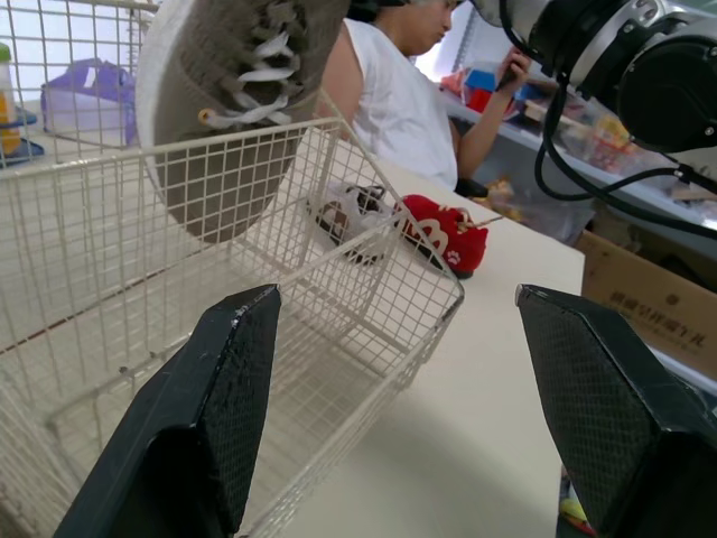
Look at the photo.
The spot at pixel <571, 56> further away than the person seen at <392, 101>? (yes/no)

No.

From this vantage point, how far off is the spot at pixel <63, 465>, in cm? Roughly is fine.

12 cm.

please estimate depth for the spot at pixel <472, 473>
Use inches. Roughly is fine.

13 in.

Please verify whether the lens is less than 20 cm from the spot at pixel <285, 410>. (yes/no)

No.

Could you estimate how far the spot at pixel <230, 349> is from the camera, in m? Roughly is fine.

0.07 m.

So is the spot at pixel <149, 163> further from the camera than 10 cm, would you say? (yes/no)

Yes.

